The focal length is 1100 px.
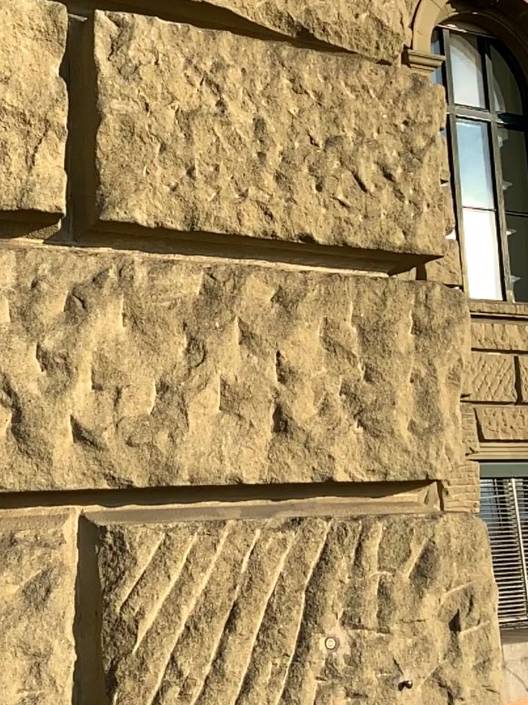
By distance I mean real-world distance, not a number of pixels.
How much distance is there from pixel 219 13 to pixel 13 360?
0.91 meters

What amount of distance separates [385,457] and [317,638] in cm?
39

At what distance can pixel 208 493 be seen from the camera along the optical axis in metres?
2.15

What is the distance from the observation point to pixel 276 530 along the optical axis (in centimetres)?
215

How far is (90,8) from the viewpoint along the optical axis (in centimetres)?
217

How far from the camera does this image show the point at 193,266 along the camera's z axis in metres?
2.14

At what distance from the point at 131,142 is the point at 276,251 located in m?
0.37

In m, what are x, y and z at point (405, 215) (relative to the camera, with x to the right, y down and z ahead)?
(0.31, -0.30, 2.42)

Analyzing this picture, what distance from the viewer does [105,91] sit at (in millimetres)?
2131

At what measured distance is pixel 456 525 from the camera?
230 centimetres

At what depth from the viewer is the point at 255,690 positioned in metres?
2.05

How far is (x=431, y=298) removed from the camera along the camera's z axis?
2.38m

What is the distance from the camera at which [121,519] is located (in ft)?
6.67

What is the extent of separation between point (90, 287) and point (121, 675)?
69 centimetres

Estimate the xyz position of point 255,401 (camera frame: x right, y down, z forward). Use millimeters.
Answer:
(-16, 94, 2151)

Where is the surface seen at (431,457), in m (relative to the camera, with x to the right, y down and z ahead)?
(0.35, 0.22, 2.31)
